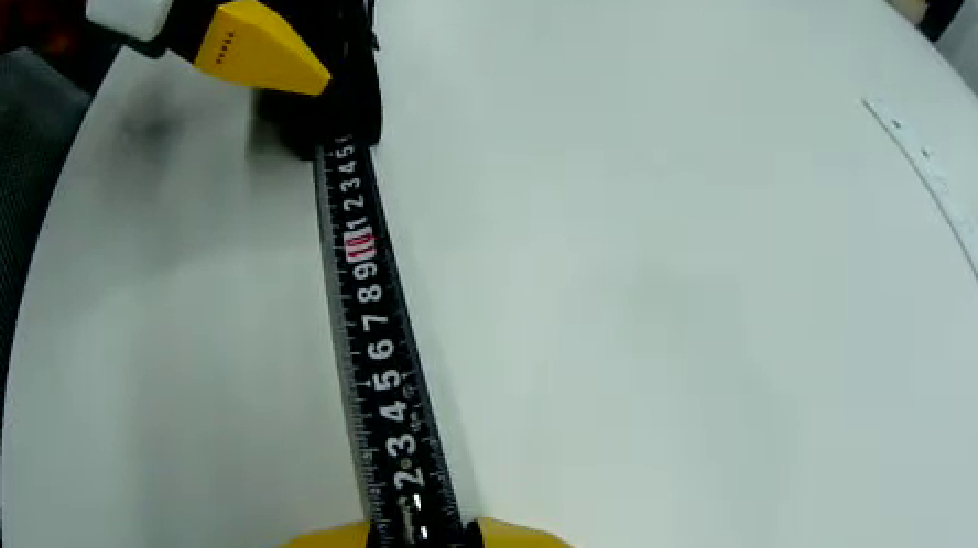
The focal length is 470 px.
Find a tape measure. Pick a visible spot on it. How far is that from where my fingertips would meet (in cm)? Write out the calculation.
Where the fingertips would meet: pixel (442, 519), depth ≈ 12.5 cm
Tape measure: pixel (399, 454), depth ≈ 12.4 cm
Forward = object depth - fingertip depth = 12.4 - 12.5 = -0.1 cm
Right of the fingertips ≈ -1.2 cm
Down from the fingertips ≈ -2.1 cm
Total distance = sqrt(forward^2 + right^2 + down^2) = sqrt((-0.1)^2 + (-1.2)^2 + (-2.1)^2) = 2.4 cm
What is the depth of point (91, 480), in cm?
13.5
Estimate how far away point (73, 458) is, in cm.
13.9
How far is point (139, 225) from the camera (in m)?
0.190
